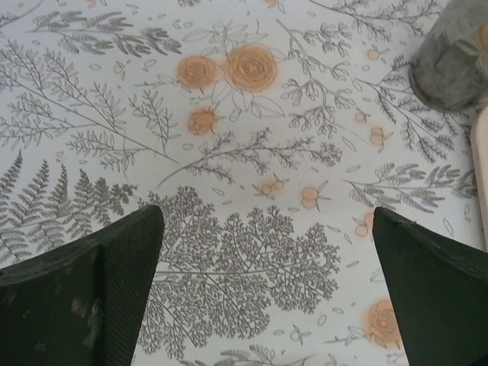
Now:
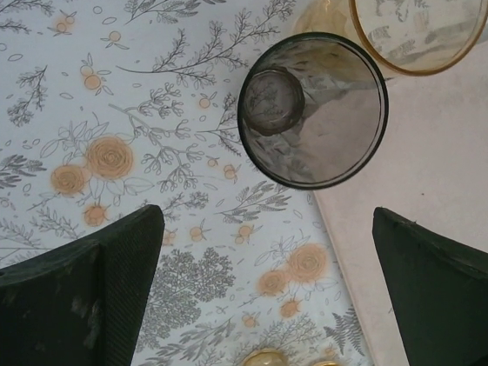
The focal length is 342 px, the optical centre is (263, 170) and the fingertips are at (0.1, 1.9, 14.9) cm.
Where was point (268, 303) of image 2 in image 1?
[371, 358]
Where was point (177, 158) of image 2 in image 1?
[322, 97]
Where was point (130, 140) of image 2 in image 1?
[280, 59]
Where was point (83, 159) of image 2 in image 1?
[223, 58]
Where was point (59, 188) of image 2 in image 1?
[182, 76]
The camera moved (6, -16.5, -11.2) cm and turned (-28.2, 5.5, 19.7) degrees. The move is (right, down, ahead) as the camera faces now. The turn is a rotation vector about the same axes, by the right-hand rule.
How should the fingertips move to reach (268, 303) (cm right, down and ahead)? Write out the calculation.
Match in image 1: (371, 358)
Lens distortion: small
Without the rotation = (371, 358) rotated by (28.2, -5.5, -19.7) degrees = (349, 139)
Parallax in y = 139 - 303 = -164 px
Pixels from centre = 139 - 170 = -31 px
Depth = (focal length * move down - pixels from centre * move ahead) / parallax = (342 * (-16.5) - (-31) * (-11.2)) / (-164) = (-5643 - 347.2) / (-164) = -5990.2 / (-164) = 36.5 cm
Right of the camera: about 0.5 cm
Down from the camera: about 14.4 cm
Offset = (right, down, depth) - fingertips = (0.5, 14.4, 36.5) - (0.1, 1.9, 14.9) = (0.4, 12.5, 21.6) cm
Is that point where the fingertips would close? no
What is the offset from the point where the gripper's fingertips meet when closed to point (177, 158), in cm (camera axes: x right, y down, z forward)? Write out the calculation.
Match in image 1: (322, 97)
Lens distortion: small
Without the rotation = (322, 97) rotated by (28.2, -5.5, -19.7) degrees = (230, -130)
Parallax in y = -130 - 158 = -288 px
Pixels from centre = -130 - 170 = -300 px
Depth = (focal length * move down - pixels from centre * move ahead) / parallax = (342 * (-16.5) - (-300) * (-11.2)) / (-288) = (-5643 - 3360) / (-288) = -9003 / (-288) = 31.3 cm
Right of the camera = (x - centre x) * depth / focal length = (177 - 263) * 31.3 / 342 = -7.9 cm
Down from the camera = (y - centre y) * depth / focal length = (158 - 170) * 31.3 / 342 = -1.1 cm
Offset = (right, down, depth) - fingertips = (-7.9, -1.1, 31.3) - (0.1, 1.9, 14.9) = (-8.0, -3.0, 16.4) cm
Is that point where the fingertips would close? no
